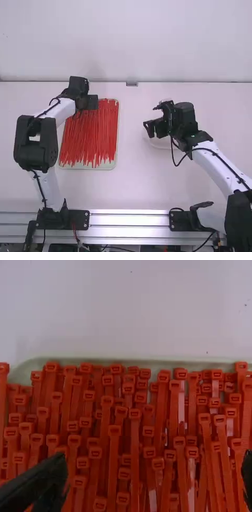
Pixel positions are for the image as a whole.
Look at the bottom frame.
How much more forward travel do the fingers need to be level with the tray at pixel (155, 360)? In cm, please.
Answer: approximately 9 centimeters
